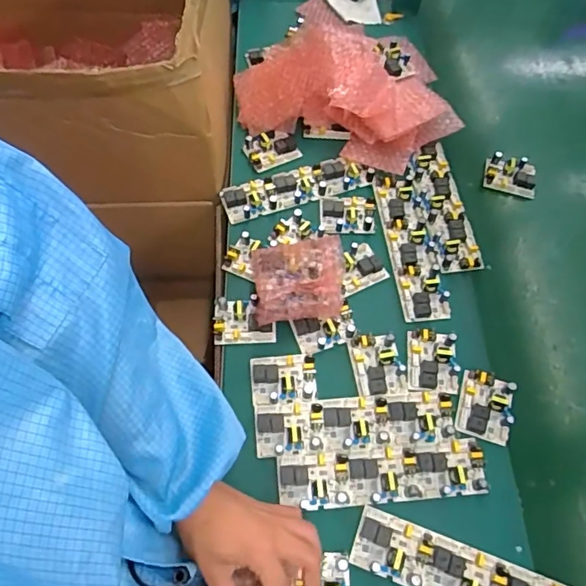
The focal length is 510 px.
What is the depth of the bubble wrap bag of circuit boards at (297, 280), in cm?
65.3
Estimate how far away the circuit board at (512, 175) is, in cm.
82.6
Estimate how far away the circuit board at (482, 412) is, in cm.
62.5
